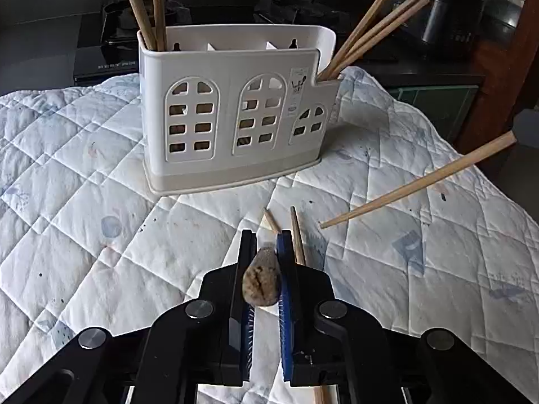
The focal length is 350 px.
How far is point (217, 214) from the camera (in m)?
0.315
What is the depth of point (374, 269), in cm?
28.9
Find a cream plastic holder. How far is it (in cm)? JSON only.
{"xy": [236, 107], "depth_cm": 29.4}
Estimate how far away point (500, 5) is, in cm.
91.7
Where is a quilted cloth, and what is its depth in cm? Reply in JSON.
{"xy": [36, 234], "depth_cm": 25.3}
